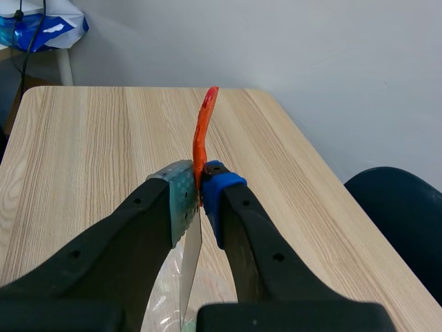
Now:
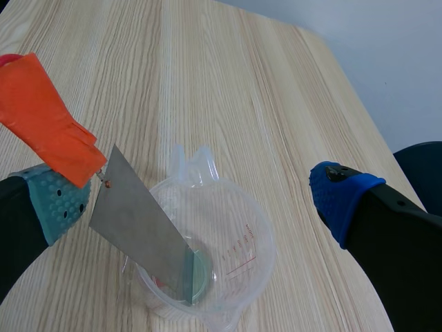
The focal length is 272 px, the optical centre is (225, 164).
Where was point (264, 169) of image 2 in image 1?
hidden
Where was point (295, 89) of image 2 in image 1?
[251, 150]
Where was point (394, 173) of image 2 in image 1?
[347, 203]
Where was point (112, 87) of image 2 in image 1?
[100, 196]
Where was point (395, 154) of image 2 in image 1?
[345, 184]
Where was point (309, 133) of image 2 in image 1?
[268, 188]
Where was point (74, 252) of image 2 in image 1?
out of view
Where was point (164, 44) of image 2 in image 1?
[135, 143]
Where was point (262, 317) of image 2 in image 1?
out of view
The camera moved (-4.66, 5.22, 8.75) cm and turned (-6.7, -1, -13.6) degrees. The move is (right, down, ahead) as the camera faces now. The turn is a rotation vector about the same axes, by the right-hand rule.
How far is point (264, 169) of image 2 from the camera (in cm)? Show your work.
In image 1: hidden, so can't triangulate
Depth: about 34.1 cm
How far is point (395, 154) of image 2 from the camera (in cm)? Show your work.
In image 1: (345, 184)
Lens distortion: small
Without the rotation = (345, 184) rotated by (6.7, 1, 13.6) degrees = (345, 181)
Shift in x = 345 - 395 = -50 px
Pixels from centre = 345 - 225 = 120 px
Depth = (focal length * move right - pixels from centre * move ahead) / shift = (272 * (-4.66) - 120 * 8.75) / (-50) = (-1267.52 - 1050) / (-50) = -2317.52 / (-50) = 46.4 cm
